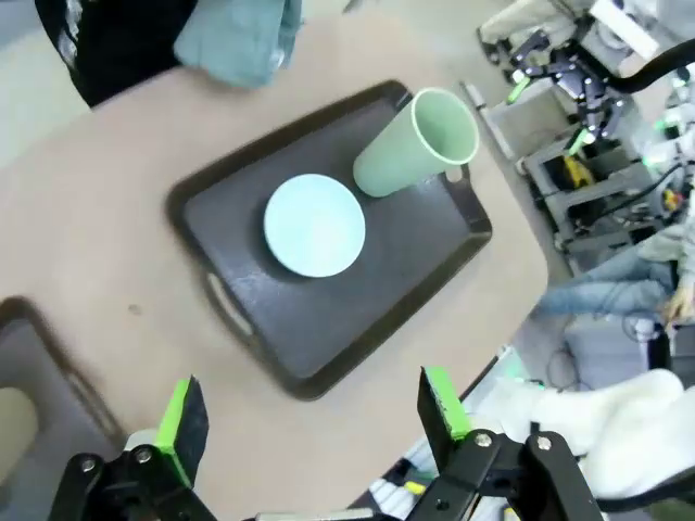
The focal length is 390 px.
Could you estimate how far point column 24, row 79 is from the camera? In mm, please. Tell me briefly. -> Its depth is about 1028mm.
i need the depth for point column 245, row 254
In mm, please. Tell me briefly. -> Roughly 448mm from the viewpoint.
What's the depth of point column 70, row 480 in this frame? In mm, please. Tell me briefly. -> Its depth is about 77mm.
